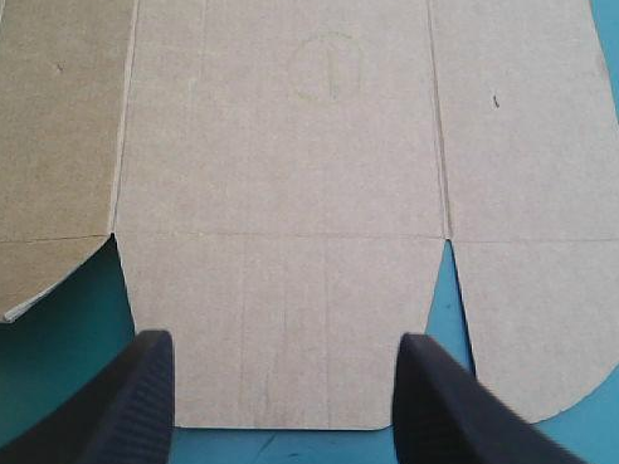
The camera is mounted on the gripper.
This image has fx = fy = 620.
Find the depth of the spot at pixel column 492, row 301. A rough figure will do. Approximately 0.33 metres
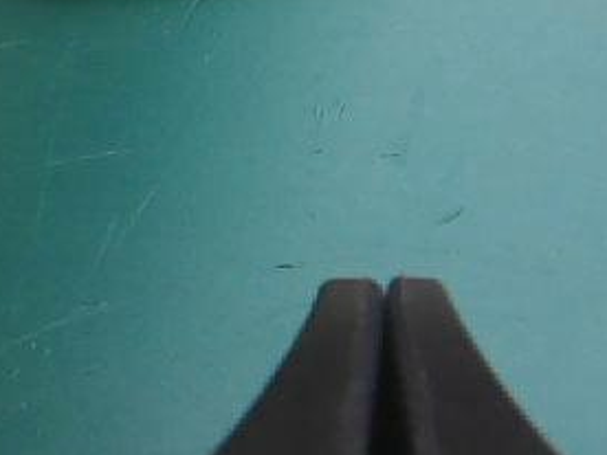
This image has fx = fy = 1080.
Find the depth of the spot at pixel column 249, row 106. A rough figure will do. Approximately 0.30 metres
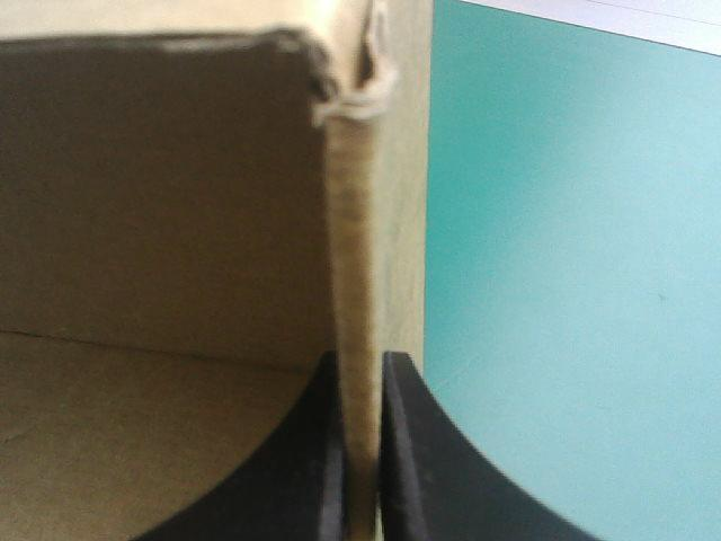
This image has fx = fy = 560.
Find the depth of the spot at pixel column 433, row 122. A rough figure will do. Approximately 0.36 metres
